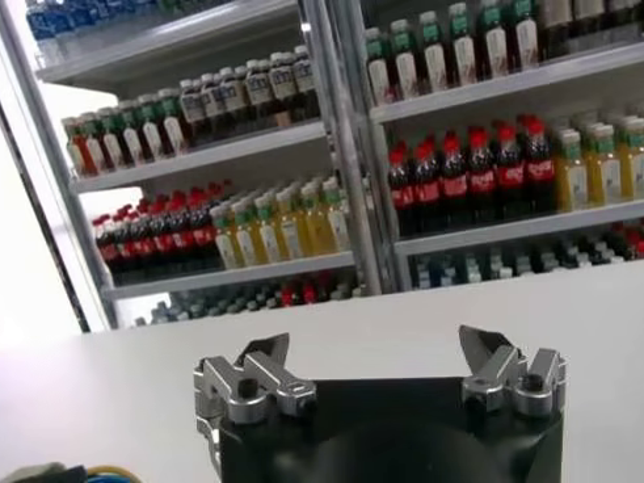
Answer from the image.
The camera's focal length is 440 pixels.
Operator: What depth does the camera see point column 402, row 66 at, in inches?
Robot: 43 in
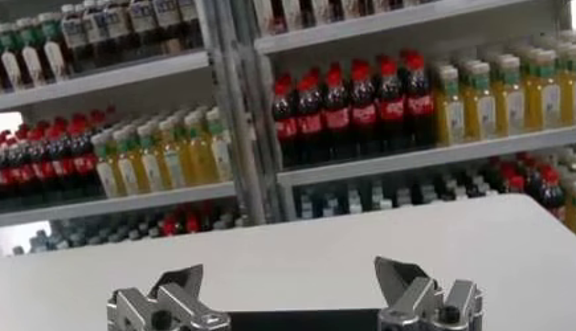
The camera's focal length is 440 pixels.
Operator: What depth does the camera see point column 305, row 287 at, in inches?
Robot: 19 in
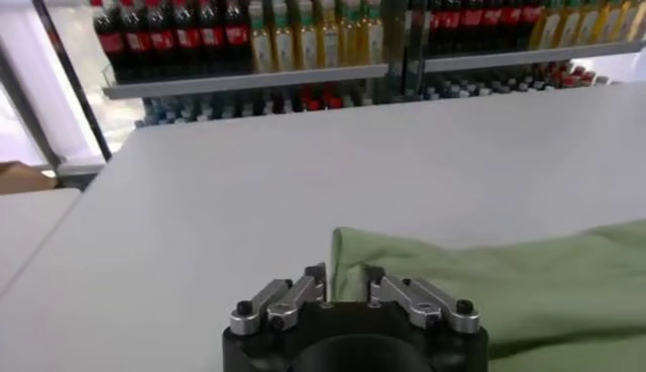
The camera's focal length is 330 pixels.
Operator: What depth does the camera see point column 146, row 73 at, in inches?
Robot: 39 in
